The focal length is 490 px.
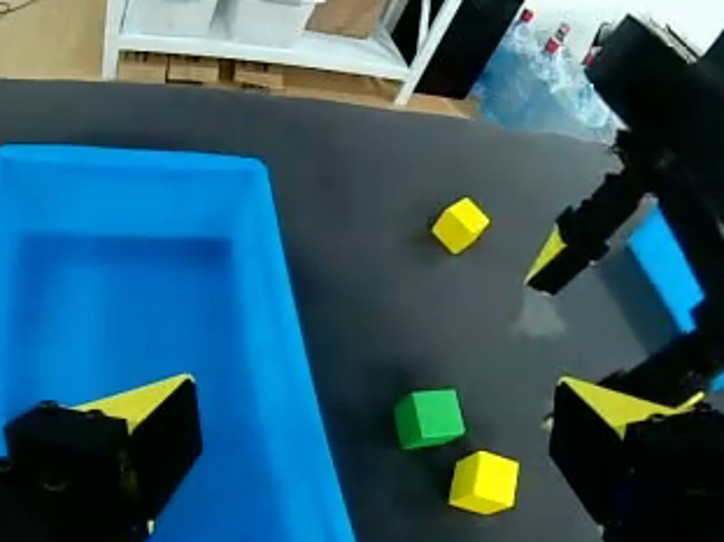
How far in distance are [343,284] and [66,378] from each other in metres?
0.20

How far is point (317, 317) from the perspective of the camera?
32.8 centimetres

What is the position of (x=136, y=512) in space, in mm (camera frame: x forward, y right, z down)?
(75, -40, 45)

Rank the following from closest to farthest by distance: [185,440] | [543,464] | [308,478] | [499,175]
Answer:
[185,440] < [308,478] < [543,464] < [499,175]

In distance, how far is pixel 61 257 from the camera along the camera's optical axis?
0.27m

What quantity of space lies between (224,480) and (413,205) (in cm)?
27.8

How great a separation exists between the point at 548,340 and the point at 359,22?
160.7cm

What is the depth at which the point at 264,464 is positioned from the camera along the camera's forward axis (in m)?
0.26

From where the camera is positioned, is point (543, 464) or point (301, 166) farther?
point (301, 166)

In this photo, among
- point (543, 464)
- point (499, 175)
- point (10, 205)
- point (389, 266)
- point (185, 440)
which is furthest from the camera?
point (499, 175)

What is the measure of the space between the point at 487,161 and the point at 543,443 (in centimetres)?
30.9

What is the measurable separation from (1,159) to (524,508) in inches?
15.34

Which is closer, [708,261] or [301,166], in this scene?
[708,261]

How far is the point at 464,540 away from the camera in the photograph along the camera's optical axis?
0.27 meters

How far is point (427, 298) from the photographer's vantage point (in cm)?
37.2

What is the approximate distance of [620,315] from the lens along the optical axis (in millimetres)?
453

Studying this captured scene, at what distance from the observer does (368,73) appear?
5.553ft

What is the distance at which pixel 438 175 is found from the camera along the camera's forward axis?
18.30 inches

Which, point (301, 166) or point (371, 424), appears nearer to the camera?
point (371, 424)

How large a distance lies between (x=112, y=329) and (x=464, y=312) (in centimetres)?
25.5

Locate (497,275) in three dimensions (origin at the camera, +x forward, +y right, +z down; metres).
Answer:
(0.417, 0.117, 0.006)

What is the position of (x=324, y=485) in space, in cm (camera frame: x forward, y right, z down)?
(19.8, -1.6, 9.3)

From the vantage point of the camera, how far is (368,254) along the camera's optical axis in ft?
1.23
